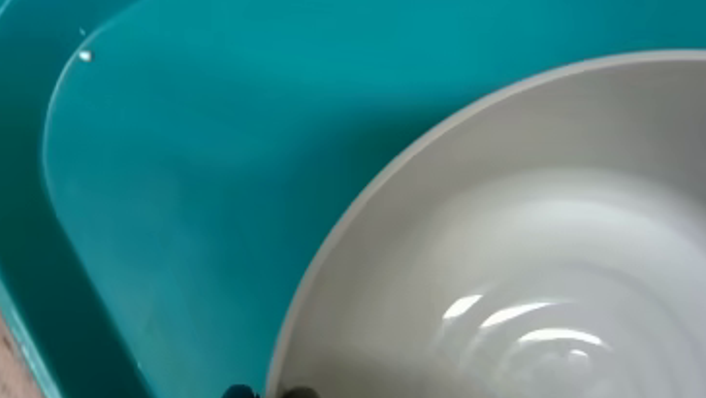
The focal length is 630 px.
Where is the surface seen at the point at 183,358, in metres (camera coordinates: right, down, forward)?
(-0.037, 0.035, 0.135)

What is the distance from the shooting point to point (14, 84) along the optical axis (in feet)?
0.42

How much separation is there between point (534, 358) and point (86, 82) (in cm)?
11.3

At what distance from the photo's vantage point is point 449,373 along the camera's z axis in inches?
5.09

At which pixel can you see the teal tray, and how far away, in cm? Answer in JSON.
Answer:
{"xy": [140, 195], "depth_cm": 13.6}

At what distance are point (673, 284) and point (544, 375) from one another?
0.03 metres

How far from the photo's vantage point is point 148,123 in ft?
0.45

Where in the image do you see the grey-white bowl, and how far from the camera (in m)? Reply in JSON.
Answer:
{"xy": [565, 332], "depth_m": 0.132}

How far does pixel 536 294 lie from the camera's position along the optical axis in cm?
13.2

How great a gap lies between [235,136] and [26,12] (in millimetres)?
51

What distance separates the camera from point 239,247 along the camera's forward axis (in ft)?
0.45

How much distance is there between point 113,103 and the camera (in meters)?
0.14

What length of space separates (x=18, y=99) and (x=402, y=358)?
98 millimetres

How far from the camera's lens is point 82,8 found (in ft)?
0.43

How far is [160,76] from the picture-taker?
137 millimetres

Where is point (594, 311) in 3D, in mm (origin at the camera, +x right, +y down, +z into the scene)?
(47, 22, 132)
